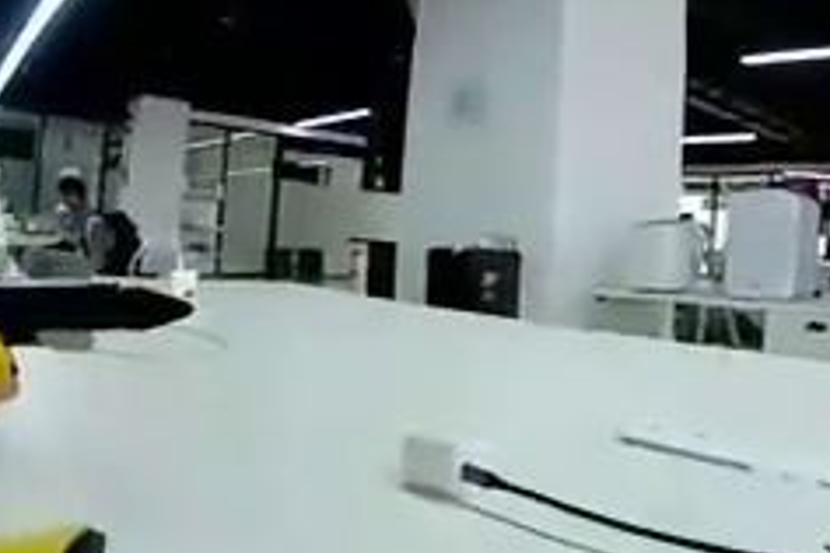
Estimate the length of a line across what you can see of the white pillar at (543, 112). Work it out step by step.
Actual size ≈ 143.0 cm
Opposite edges: (412, 101), (681, 125)
Size in the image = √((681 - 412)² + (125 - 101)²) = 270 px
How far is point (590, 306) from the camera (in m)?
3.35
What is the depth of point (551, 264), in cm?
320.3
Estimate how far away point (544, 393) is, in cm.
75.1
